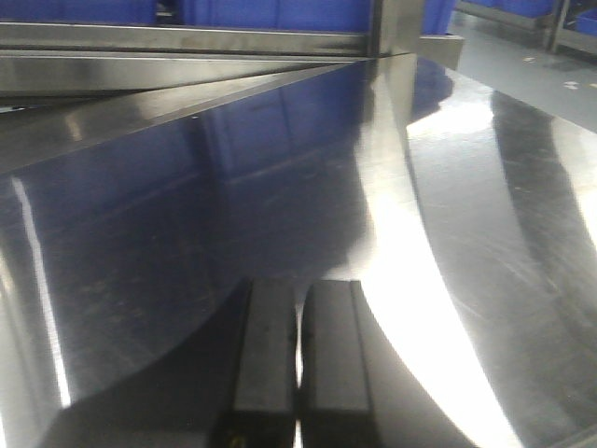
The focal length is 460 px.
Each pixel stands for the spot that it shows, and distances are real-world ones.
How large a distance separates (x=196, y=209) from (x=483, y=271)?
8.13 inches

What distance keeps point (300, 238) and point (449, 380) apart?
13.5cm

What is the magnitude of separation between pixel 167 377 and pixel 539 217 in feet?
1.094

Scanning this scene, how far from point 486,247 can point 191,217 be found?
0.207 metres

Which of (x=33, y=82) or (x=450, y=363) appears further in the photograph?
(x=33, y=82)

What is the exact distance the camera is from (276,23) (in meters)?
0.659

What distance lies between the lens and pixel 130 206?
35.7cm

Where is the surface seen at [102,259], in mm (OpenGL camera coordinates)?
(-123, -37, -303)

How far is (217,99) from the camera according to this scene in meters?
0.574

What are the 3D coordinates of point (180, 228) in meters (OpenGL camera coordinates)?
(-0.079, -0.019, -0.333)

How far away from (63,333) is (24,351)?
0.064ft

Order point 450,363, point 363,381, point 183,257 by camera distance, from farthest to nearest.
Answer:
point 183,257, point 450,363, point 363,381

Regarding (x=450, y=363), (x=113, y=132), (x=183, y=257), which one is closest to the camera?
(x=450, y=363)

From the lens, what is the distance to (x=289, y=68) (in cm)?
66.1

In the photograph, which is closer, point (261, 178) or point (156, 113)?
point (261, 178)

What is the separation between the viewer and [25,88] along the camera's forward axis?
51.1 centimetres

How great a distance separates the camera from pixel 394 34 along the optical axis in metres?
0.708

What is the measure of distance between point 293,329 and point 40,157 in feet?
1.395

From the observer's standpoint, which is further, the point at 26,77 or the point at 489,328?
the point at 26,77

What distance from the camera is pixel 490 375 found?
0.225 meters

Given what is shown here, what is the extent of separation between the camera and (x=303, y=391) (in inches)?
2.86

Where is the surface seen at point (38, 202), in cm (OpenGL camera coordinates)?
(-19.6, 0.0, -36.3)

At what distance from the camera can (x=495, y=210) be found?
0.344m
